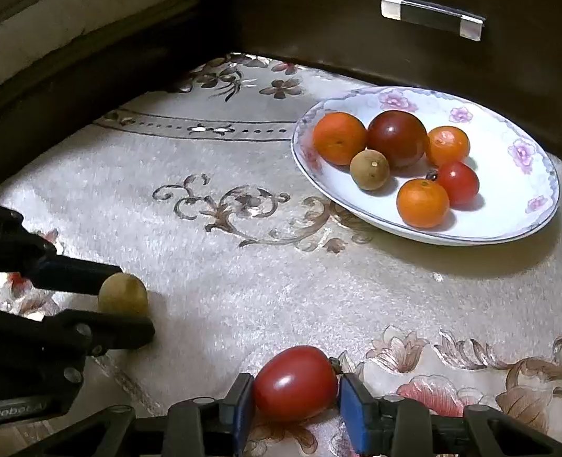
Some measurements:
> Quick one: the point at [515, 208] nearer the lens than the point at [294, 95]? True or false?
True
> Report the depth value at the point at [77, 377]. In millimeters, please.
114 mm
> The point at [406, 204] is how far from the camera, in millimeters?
208 mm
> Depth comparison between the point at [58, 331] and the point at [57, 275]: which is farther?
The point at [57, 275]
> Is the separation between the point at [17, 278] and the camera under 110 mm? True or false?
False
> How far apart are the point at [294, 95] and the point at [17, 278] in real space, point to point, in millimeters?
282 mm
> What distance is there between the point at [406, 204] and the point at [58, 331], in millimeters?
181 mm
